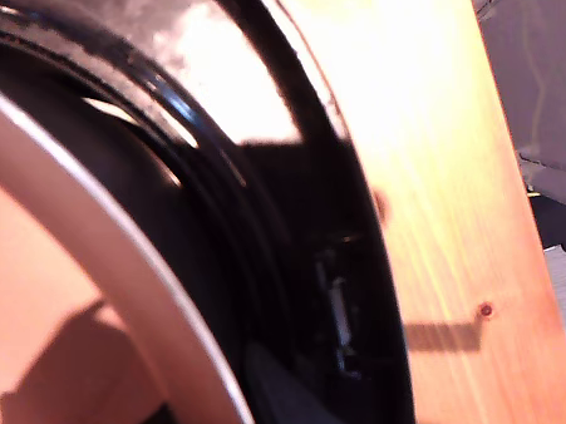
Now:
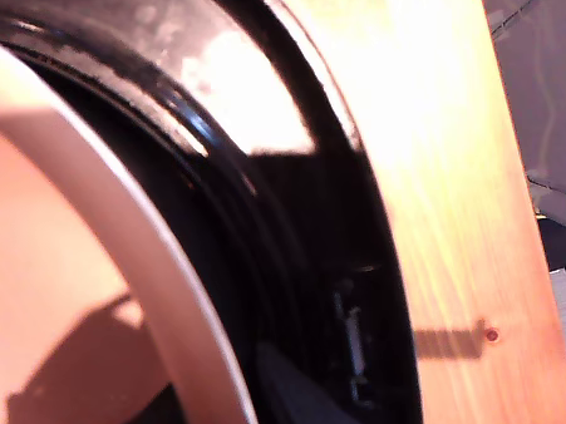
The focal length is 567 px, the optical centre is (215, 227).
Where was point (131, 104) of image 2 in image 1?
[102, 81]
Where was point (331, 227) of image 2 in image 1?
[312, 199]
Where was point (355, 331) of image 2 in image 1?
[340, 303]
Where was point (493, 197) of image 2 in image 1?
[483, 172]
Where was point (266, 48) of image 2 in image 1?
[238, 19]
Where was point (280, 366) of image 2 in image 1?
on the gripper
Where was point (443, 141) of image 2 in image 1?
[430, 117]
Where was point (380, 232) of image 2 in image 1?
[362, 201]
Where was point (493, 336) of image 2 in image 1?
[488, 311]
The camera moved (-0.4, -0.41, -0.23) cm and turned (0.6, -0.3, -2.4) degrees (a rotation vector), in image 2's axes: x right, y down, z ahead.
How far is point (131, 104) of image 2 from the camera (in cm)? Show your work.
Match in image 1: (102, 81)
Lens distortion: small
Without the rotation = (102, 81) rotated by (-0.6, 0.3, 2.4) degrees = (111, 83)
Shift in y = 83 - 104 = -21 px
Pixels from centre = 83 - 227 = -144 px
Depth = (focal length * move down - pixels from centre * move ahead) / shift = (567 * (-0.41) - (-144) * (-0.23)) / (-21) = (-232.47 - 33.12) / (-21) = -265.59 / (-21) = 12.6 cm
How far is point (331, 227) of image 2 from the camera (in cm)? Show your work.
Match in image 1: (312, 199)
Lens distortion: small
Without the rotation = (312, 199) rotated by (-0.6, 0.3, 2.4) degrees = (316, 209)
Shift in y = 209 - 227 = -18 px
Pixels from centre = 209 - 227 = -18 px
Depth = (focal length * move down - pixels from centre * move ahead) / shift = (567 * (-0.41) - (-18) * (-0.23)) / (-18) = (-232.47 - 4.14) / (-18) = -236.61 / (-18) = 13.1 cm
